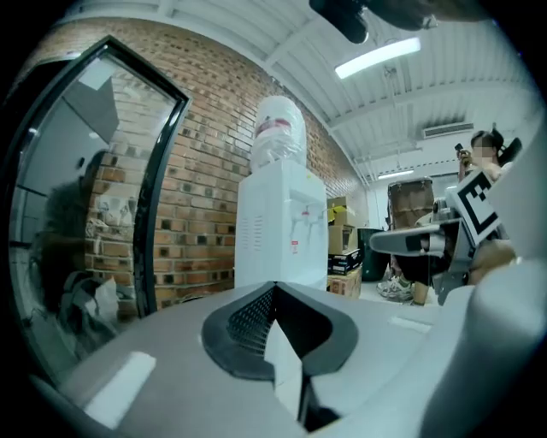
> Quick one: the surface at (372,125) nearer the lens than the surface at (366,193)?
Yes
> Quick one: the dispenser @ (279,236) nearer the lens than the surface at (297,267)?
Yes
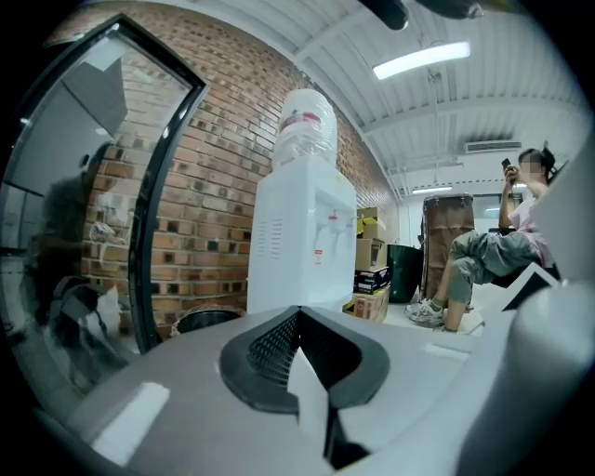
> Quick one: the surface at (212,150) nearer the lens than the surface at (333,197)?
No
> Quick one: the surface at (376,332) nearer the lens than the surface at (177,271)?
Yes
